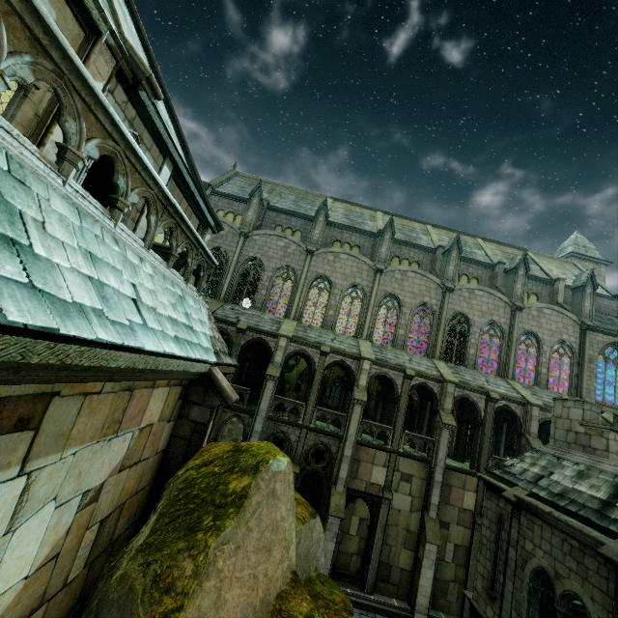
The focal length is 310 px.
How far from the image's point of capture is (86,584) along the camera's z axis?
4.44 m

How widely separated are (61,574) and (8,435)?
2596 millimetres

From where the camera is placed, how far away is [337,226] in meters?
30.8

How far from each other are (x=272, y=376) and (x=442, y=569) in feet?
52.1

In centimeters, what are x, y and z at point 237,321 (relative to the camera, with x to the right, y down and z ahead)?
(-515, 86, 2212)

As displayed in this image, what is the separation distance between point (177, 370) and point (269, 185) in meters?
34.8

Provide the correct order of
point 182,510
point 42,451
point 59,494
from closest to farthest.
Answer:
1. point 42,451
2. point 59,494
3. point 182,510

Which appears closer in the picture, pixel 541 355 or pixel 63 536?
pixel 63 536

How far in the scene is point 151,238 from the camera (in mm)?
5375

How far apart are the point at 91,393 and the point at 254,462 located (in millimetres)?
2539

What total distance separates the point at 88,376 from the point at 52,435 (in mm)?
660

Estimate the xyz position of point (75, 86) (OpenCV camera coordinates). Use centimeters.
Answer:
(-244, -232, 323)

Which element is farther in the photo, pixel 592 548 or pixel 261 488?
pixel 592 548

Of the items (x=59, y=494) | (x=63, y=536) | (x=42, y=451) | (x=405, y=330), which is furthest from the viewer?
(x=405, y=330)

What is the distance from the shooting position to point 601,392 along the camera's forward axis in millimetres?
29500

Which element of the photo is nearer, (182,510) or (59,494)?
(59,494)

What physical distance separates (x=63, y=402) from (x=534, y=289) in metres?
36.9

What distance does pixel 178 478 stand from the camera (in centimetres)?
499

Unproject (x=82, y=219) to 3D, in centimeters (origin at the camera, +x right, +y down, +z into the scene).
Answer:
(-251, -99, 342)

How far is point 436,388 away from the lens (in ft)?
71.7

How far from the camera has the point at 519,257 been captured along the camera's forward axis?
1067 inches

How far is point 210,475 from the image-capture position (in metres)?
4.73

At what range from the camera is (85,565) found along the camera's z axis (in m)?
4.27
